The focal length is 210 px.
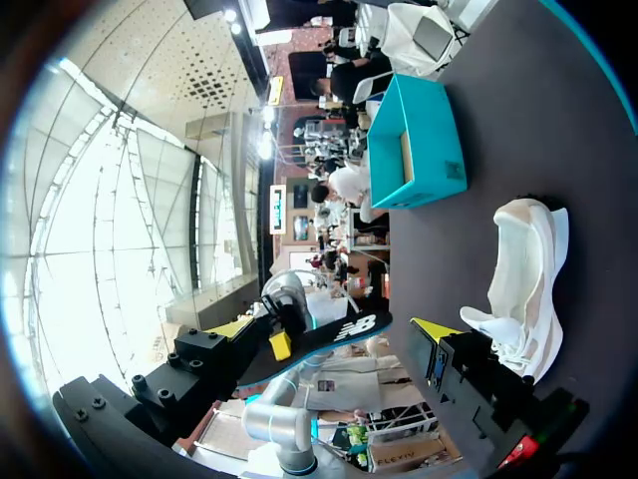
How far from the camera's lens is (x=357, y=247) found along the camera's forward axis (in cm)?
270.2

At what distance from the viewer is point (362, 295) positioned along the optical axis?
2.739 meters

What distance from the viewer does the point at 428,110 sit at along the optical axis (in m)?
0.370

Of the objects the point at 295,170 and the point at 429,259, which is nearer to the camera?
the point at 429,259

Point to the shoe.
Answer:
(523,282)

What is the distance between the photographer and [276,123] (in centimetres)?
576.9

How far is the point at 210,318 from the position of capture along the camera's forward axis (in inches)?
194.41

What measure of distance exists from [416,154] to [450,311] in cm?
39.0

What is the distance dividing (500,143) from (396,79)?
281 mm

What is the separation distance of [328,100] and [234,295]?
20.918 feet

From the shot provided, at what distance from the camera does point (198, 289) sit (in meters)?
5.160

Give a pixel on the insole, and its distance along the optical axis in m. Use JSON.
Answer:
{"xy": [321, 342], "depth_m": 0.243}

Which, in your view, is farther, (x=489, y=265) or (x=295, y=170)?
(x=295, y=170)

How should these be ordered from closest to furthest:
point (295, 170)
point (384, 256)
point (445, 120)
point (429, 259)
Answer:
point (445, 120) → point (429, 259) → point (384, 256) → point (295, 170)

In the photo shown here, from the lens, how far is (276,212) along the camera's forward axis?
24.444ft

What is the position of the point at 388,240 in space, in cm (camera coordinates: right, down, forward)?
(73.7, -6.2, 277.2)

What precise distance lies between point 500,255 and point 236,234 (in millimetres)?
7340

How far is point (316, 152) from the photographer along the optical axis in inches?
189.53

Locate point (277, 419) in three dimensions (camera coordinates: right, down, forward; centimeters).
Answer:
(-14.3, 44.3, 38.4)
